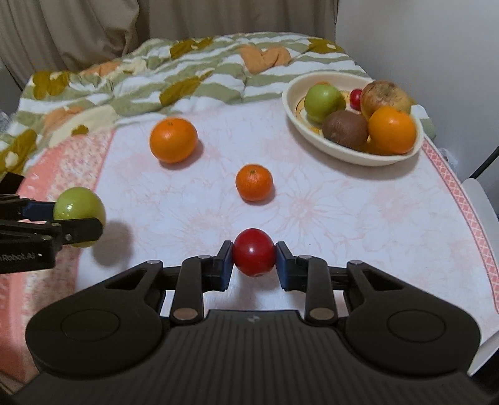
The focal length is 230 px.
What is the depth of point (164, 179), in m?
0.254
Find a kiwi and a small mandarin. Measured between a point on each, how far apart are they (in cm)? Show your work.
Kiwi: pixel (344, 129), depth ≈ 23.2 cm
Small mandarin: pixel (254, 182), depth ≈ 21.6 cm
Offset in the image plane ≈ 11.4 cm
Depth offset = 23.2 - 21.6 = 1.6 cm
Straight-line distance = sqrt(offset in the image plane^2 + depth offset^2) = sqrt(11.4^2 + 1.6^2) = 11.5 cm
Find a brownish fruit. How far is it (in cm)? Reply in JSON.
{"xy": [385, 95], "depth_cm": 24.2}
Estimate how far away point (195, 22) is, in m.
1.062
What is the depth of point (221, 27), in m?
1.114
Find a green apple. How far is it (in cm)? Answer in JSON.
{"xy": [324, 103], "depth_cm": 25.7}
